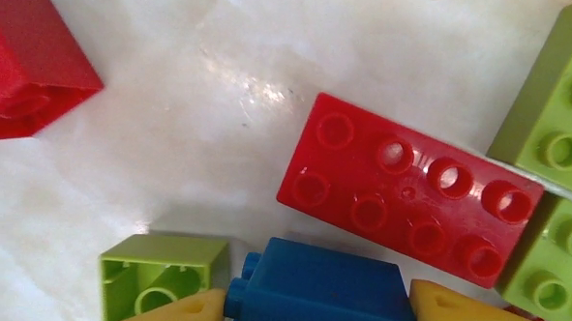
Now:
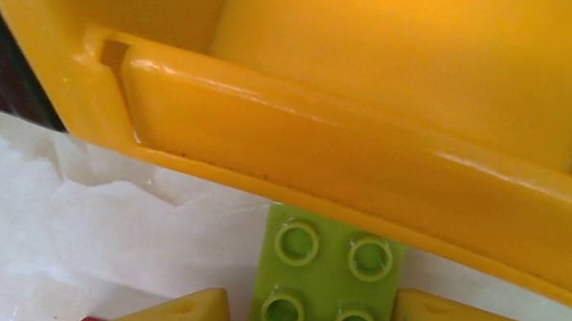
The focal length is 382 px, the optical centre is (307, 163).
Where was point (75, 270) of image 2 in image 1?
[320, 47]
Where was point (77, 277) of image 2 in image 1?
[321, 54]
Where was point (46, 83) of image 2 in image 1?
out of view
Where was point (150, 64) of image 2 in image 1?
out of view
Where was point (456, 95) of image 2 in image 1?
out of view
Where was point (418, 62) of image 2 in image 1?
out of view
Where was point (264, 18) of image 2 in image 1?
out of view
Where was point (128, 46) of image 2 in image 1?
out of view
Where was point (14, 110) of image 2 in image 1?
out of view
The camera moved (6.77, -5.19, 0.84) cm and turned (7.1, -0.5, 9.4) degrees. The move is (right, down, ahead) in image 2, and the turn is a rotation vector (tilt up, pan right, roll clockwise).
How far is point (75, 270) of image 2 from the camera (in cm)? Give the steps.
Same point in image 1: (320, 47)
Lens distortion: small
Corrected for the turn = (320, 47) rotated by (-7.1, 0.5, -9.4) degrees = (308, 96)
Parallax in x = 308 - 75 = 233 px
Pixels from centre = 308 - 307 = 1 px
Depth = (focal length * move right - pixels from centre * move ahead) / parallax = (382 * 6.77 - 1 * 0.84) / 233 = (2586.14 - 0.84) / 233 = 2585.3 / 233 = 11.1 cm
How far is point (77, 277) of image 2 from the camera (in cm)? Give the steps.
Same point in image 1: (321, 54)
Lens distortion: small
Corrected for the turn = (321, 54) rotated by (-7.1, 0.5, -9.4) degrees = (310, 102)
Parallax in x = 310 - 77 = 233 px
Pixels from centre = 310 - 307 = 3 px
Depth = (focal length * move right - pixels from centre * move ahead) / parallax = (382 * 6.77 - 3 * 0.84) / 233 = (2586.14 - 2.52) / 233 = 2583.62 / 233 = 11.1 cm
